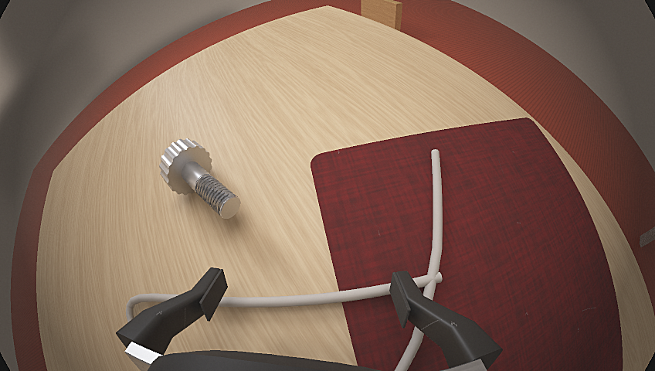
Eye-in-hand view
Taking depth into account, what's the distance between point (146, 233) and the bolt at (188, 169) (millimeters)? No need to be exact. Just the number. 72
Taking depth into account, what's the distance between point (269, 130) and point (436, 34) (millimeters)? No need to be exact. Just the number. 2628
Taking depth into account, what's the distance between point (485, 61) and point (414, 219) (millimeters)? No need to be exact. Just the number. 2414
Taking depth into account, what's the distance between point (320, 82) and point (460, 43) (millimeters)? No need to be exact. Just the number. 2529
What's the distance from my viewpoint to the bolt at (188, 169) (millimeters)? No need to be exact. Just the number. 132
What's the camera's distance to point (414, 219) (millimeters)? No need to be exact. Just the number. 130
Say the depth of point (436, 34). (Unit: millimeters) No need to be exact. Just the number. 1893
How far away does point (320, 82) sit from the point where this was shot (millimeters)? No need to be exact. Just the number. 210
